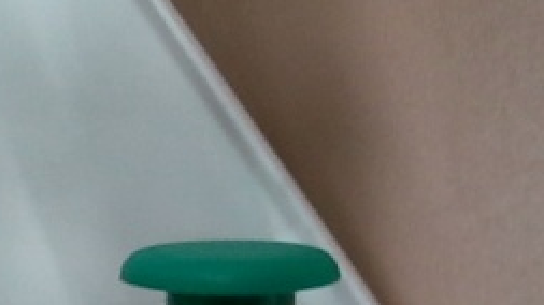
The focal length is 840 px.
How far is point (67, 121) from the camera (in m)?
0.183
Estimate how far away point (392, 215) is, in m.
0.256
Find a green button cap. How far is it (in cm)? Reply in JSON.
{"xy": [226, 286], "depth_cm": 13.2}
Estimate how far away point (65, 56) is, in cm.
17.9
